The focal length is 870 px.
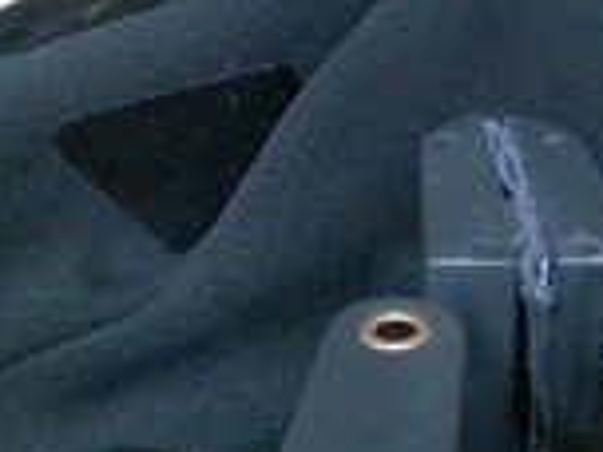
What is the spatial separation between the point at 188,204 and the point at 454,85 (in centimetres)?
4.0

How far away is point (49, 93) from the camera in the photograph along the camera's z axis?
0.372 ft

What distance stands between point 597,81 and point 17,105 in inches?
3.29

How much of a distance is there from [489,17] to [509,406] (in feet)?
0.23

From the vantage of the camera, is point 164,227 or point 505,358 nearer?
point 505,358

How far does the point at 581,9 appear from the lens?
13.1 cm

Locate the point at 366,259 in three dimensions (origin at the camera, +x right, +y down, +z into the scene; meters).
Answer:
(0.009, 0.004, 0.114)

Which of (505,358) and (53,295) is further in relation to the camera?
(53,295)

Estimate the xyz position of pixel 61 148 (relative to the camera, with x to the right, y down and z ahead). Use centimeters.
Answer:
(-3.0, -1.0, 11.4)

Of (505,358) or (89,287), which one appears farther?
(89,287)

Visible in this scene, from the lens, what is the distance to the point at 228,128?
117 mm

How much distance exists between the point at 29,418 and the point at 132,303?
0.055 ft

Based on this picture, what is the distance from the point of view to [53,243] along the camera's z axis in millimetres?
113

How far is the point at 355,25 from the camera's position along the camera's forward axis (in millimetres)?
122

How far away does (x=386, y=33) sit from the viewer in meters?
0.12

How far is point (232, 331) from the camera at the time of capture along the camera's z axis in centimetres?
10.9

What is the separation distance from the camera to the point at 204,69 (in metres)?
0.12

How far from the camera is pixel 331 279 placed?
0.11 meters

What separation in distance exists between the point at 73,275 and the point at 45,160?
0.01 metres

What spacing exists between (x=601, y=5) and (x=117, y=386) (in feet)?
0.30

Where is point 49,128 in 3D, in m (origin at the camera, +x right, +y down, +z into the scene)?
(-0.031, -0.013, 0.113)
